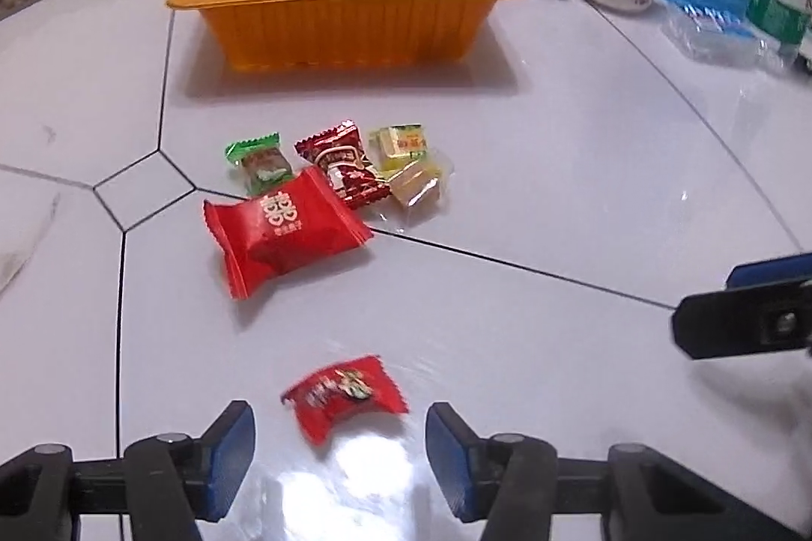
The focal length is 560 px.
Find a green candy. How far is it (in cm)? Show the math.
Pixel: (260, 163)
Edges: (237, 172), (282, 154)
Span in pixels = sqrt((282 - 237)**2 + (172 - 154)**2) = 48 px
True span ~ 2.5 cm
Depth = focal length * true span / span in pixels = 560 * 2.5 / 48 = 29.2 cm
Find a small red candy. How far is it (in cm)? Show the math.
Pixel: (346, 407)
Edges: (295, 417), (392, 380)
Span in pixels = sqrt((392 - 295)**2 + (417 - 380)**2) = 104 px
True span ~ 3.8 cm
Depth = focal length * true span / span in pixels = 560 * 3.8 / 104 = 20.5 cm
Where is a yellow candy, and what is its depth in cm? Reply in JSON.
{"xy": [401, 158], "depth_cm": 28.0}
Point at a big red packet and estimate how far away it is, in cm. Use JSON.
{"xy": [282, 234], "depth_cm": 22.9}
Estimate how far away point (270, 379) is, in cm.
22.0
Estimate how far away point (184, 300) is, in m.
0.243
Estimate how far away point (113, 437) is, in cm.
20.4
